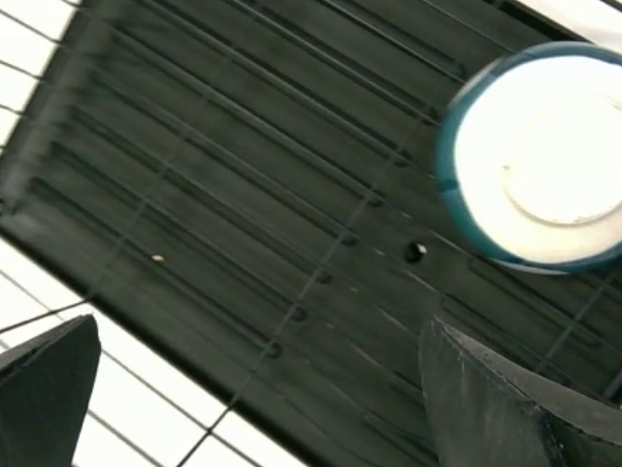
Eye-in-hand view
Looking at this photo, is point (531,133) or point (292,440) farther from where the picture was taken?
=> point (292,440)
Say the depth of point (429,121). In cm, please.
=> 34.9cm
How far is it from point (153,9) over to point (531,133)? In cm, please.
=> 25.9cm
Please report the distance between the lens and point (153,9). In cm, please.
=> 37.4cm
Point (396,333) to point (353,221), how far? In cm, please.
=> 7.6cm
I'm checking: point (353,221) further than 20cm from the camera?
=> yes
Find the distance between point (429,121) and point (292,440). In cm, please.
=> 22.3cm
